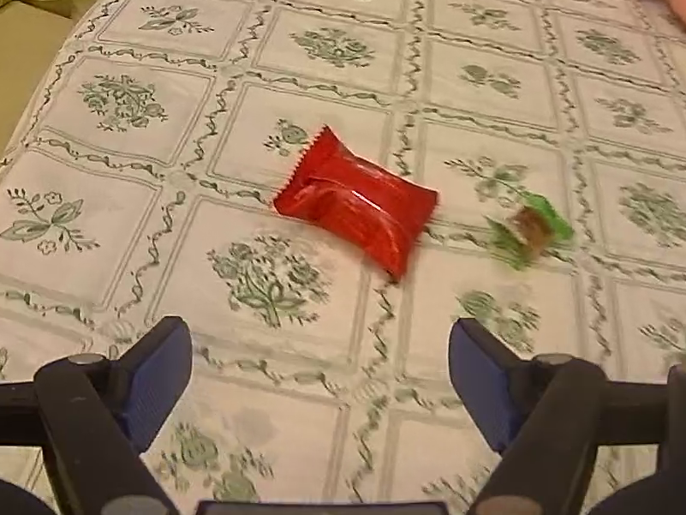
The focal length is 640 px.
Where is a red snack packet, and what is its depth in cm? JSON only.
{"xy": [337, 191], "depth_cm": 27.9}
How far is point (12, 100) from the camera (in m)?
0.85
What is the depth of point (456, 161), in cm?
34.0
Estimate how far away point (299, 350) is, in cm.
24.9
